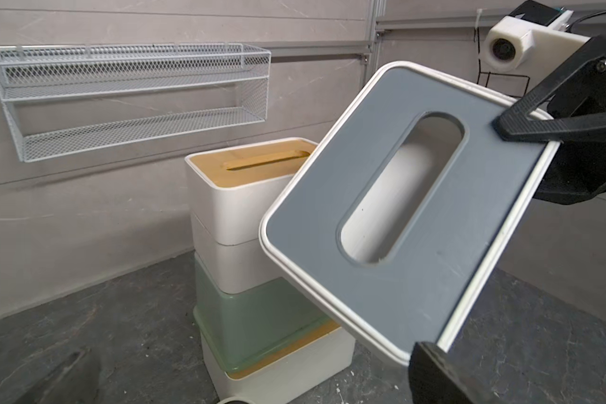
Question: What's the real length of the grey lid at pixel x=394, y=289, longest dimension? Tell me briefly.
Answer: 16.6 cm or so.

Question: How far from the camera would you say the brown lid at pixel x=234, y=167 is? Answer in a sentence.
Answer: It's roughly 34.6 cm from the lens.

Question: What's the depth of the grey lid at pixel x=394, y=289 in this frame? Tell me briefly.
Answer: About 17.1 cm from the camera.

